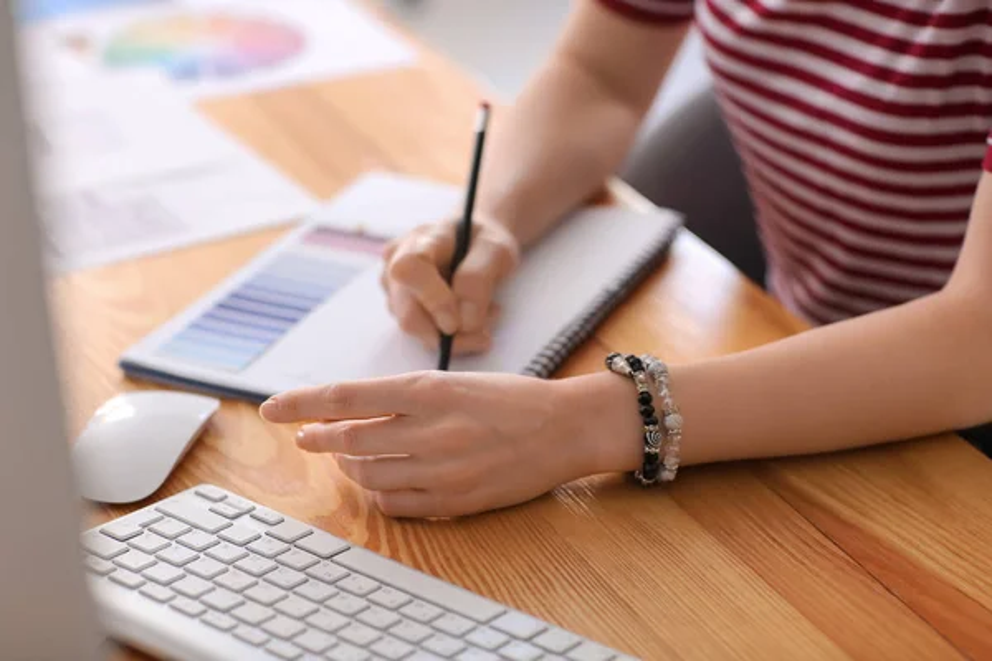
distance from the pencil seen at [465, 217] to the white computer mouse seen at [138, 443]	21.8cm
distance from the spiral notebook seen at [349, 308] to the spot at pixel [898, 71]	30.8cm
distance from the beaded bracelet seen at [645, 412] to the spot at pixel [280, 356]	19.4cm
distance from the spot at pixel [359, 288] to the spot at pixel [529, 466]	20.5cm
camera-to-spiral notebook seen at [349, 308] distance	100.7cm
